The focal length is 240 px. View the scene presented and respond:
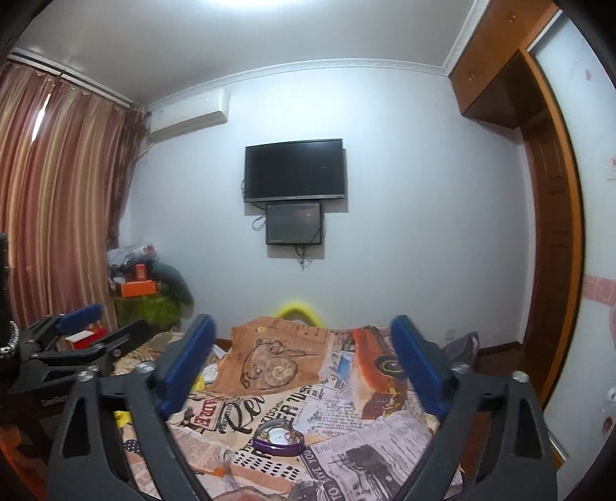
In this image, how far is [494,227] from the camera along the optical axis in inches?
56.58

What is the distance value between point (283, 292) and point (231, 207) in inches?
30.25

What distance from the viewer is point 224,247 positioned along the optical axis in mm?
1812

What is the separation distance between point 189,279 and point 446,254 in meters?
2.069

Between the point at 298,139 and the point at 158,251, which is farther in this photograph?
the point at 158,251

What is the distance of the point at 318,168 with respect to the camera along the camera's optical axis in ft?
5.218

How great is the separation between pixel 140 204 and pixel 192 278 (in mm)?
984

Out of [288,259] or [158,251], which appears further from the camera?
[158,251]

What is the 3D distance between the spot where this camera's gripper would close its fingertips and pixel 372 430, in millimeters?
478

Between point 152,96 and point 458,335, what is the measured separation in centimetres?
368.7

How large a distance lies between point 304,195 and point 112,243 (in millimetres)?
1863

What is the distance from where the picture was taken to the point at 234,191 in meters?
1.779

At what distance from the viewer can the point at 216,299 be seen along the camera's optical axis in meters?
1.846

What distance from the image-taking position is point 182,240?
1.874 m

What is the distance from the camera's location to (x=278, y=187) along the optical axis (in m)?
1.641

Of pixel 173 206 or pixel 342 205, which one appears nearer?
pixel 342 205

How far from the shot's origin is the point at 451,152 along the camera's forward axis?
1472 millimetres

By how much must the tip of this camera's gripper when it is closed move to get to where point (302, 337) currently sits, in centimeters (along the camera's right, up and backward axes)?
(0.6, -32.1, -86.4)

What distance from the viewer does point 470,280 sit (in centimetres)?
150.5

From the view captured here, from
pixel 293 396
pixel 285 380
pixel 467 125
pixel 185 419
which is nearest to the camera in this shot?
pixel 185 419

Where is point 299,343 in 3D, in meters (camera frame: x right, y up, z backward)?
(-0.003, -0.363, -0.925)

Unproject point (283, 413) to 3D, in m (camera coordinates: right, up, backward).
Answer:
(-0.040, -0.384, -0.482)

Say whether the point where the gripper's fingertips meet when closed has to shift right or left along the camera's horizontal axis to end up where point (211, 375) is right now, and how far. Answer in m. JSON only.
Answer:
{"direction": "left", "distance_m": 0.356}

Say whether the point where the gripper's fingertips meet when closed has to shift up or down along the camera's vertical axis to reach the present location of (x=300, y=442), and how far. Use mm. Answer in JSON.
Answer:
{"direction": "down", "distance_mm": 324}

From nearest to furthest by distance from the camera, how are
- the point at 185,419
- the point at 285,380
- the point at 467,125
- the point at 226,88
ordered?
the point at 185,419 < the point at 285,380 < the point at 467,125 < the point at 226,88

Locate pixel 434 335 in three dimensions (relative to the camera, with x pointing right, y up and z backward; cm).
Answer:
(105.8, -63.5, -158.4)

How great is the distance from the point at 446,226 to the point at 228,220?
5.469 feet
